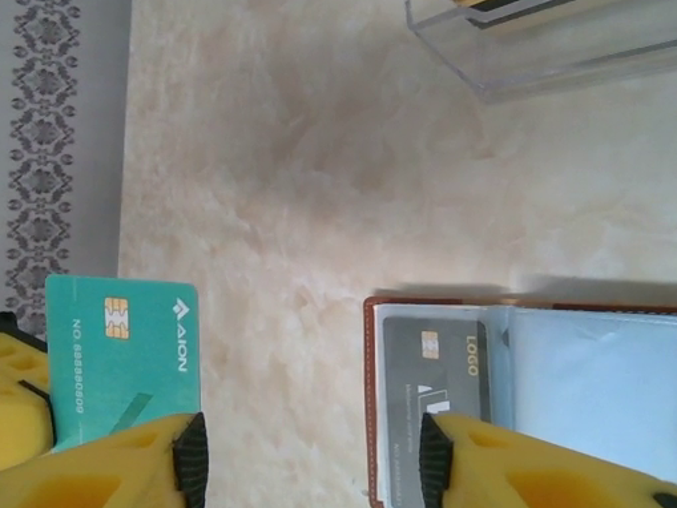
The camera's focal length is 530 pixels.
Operator: Fingertips to the teal card, what's the distance, in mm? Say it as you would aloud.
Robot: Seventy millimetres.
